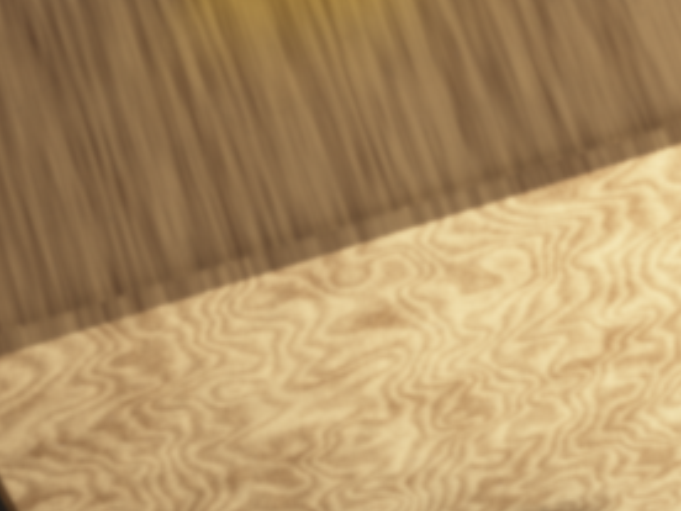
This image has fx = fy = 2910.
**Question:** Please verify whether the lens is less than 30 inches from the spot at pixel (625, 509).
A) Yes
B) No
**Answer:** B) No

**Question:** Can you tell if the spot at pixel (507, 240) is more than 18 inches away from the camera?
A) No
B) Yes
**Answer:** B) Yes

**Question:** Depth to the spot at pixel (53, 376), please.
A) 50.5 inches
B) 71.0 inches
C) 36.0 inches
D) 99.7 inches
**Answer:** C) 36.0 inches

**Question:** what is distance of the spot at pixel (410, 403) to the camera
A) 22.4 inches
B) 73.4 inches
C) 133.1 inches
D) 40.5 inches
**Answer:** D) 40.5 inches

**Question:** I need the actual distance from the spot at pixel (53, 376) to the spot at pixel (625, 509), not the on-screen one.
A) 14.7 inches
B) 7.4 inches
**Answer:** A) 14.7 inches

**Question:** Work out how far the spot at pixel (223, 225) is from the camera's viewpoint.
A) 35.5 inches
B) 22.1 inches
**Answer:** A) 35.5 inches

